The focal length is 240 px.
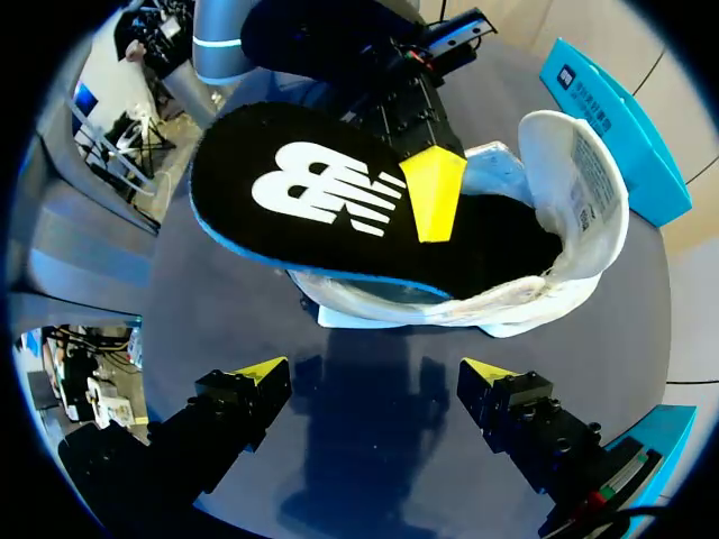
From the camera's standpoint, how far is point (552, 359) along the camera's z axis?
18.4 cm

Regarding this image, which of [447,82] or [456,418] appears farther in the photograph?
[447,82]

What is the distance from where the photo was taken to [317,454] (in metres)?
0.168

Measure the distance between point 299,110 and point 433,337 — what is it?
0.185m

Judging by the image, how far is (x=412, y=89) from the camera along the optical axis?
0.083 meters

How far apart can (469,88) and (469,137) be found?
139 millimetres

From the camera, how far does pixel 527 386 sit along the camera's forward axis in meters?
0.062

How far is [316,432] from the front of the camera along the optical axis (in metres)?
0.173

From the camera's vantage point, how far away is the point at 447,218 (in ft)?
0.305

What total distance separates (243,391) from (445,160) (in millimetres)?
112

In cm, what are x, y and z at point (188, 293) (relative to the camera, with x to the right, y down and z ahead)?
(-20.4, 1.9, 19.9)

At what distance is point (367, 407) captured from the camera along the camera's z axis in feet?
0.589

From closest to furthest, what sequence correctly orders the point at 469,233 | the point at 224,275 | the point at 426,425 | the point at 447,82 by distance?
the point at 469,233 → the point at 426,425 → the point at 224,275 → the point at 447,82

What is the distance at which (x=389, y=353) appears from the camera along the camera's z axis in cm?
19.0

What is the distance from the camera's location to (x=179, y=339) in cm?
18.8

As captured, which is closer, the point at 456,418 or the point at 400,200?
the point at 400,200

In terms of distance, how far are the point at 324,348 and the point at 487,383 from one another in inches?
5.66

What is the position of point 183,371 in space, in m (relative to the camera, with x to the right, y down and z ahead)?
(-0.210, 0.104, 0.181)

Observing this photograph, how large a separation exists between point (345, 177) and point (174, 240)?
10.88 inches

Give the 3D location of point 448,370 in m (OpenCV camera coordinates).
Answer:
(0.064, 0.081, 0.186)

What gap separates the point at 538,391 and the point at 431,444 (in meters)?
0.158

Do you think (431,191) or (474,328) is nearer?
(431,191)

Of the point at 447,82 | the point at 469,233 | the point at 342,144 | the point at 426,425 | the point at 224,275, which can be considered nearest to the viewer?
the point at 342,144
